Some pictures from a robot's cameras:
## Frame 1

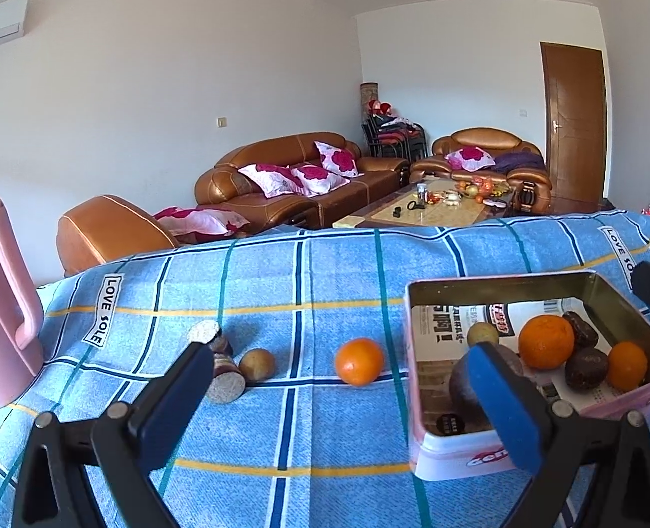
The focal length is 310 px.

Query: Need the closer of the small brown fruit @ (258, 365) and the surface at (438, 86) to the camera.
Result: I'd say the small brown fruit @ (258, 365).
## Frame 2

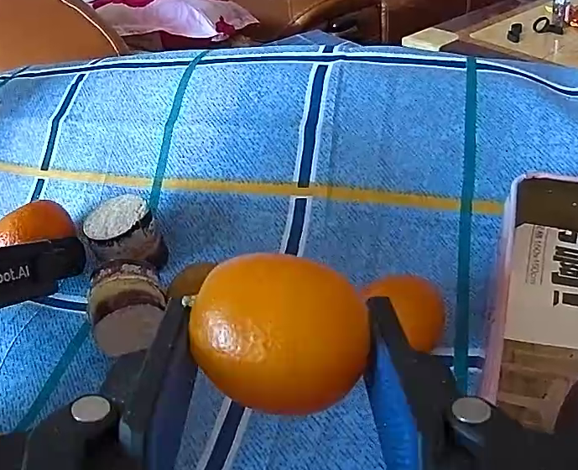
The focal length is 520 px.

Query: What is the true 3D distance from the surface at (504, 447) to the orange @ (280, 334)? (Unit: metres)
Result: Around 0.05 m.
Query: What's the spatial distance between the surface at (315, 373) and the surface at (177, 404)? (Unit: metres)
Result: It comes to 0.03 m.
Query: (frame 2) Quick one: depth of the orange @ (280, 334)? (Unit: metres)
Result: It's about 0.10 m away.
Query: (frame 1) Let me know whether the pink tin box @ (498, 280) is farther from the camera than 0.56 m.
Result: no
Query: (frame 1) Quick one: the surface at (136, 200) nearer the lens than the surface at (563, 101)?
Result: yes
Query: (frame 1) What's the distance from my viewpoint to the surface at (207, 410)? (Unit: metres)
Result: It's 0.20 m away.
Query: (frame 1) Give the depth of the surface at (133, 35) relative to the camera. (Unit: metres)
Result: The depth is 1.49 m.
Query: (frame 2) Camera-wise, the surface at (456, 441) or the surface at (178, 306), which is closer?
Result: Going with the surface at (456, 441).
